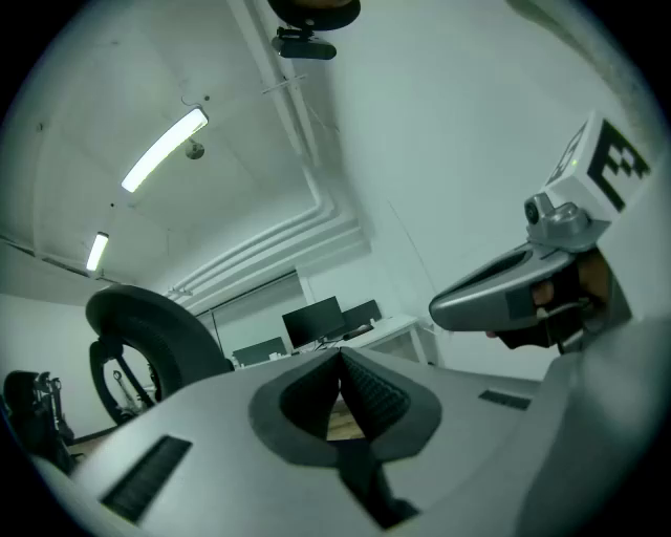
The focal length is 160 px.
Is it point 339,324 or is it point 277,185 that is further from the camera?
point 277,185

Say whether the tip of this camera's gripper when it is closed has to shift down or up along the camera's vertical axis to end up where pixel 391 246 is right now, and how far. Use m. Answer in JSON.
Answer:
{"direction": "up", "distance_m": 0.259}

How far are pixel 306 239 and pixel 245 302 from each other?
4.381ft

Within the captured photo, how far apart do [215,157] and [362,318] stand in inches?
104.72

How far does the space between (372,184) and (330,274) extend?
3.644 feet

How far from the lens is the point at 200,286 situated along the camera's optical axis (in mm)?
1944

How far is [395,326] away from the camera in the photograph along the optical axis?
52.29 inches

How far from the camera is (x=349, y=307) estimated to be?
1.830 m

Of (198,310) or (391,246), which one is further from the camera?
(198,310)

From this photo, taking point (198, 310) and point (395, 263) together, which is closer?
point (395, 263)

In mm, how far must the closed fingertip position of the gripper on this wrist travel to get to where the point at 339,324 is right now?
1624

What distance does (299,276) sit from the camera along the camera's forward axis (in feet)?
6.377

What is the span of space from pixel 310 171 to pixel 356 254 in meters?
1.114

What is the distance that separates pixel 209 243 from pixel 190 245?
0.507 metres

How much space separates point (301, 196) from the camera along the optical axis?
2.098 m

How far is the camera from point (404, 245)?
124.0 centimetres

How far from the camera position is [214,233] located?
2131mm

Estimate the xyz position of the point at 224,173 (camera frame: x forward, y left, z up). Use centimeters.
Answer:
(168.5, 148.9, 127.8)

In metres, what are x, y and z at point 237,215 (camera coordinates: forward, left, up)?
(2.142, 1.508, 0.813)

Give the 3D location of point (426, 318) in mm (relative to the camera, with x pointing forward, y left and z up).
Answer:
(1289, -825, -457)

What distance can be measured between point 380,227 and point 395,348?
4.782 ft

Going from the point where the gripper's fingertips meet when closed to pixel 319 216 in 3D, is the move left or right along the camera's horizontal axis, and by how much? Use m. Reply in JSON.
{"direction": "left", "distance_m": 0.183}

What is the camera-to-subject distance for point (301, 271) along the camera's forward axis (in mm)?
1962

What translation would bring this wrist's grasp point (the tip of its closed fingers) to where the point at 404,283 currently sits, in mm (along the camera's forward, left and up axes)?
(1379, -672, -100)

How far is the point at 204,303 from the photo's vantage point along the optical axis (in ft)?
6.735
